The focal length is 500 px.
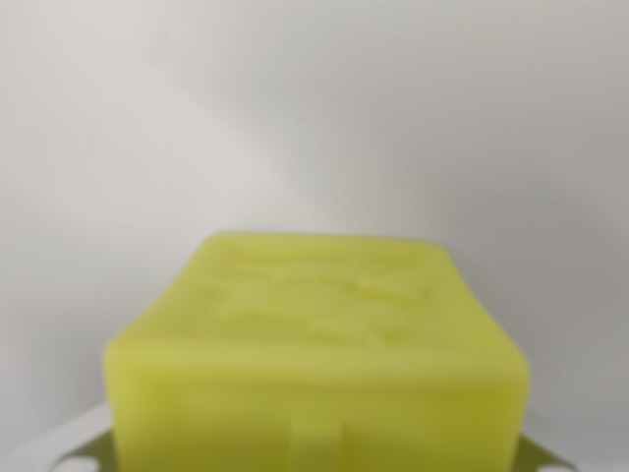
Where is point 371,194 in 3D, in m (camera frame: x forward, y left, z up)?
(0.114, -0.011, 0.010)

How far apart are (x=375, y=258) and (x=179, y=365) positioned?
4.5 centimetres

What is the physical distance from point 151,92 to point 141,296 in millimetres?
48

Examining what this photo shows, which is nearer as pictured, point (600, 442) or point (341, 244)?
point (341, 244)

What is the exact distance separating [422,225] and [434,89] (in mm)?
30

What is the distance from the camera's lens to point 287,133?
11.1 cm

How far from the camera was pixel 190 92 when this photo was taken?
109mm

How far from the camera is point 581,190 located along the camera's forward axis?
0.114 metres

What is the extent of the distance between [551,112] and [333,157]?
48 millimetres

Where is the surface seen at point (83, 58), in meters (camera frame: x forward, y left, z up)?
(0.107, 0.051, 0.038)

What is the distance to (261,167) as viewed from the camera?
11.3 centimetres

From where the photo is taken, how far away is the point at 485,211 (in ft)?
0.378

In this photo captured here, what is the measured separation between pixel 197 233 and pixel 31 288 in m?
0.043

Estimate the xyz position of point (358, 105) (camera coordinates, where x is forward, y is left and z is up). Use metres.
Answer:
(0.109, -0.008, 0.029)

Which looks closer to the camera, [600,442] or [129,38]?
[129,38]

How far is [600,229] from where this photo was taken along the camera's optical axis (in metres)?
0.116

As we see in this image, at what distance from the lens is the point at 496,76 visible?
0.107m

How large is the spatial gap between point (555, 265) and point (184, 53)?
0.097 meters

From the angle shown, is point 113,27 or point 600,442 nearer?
point 113,27

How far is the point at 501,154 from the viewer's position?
0.112 meters

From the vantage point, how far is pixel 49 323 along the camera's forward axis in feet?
0.408
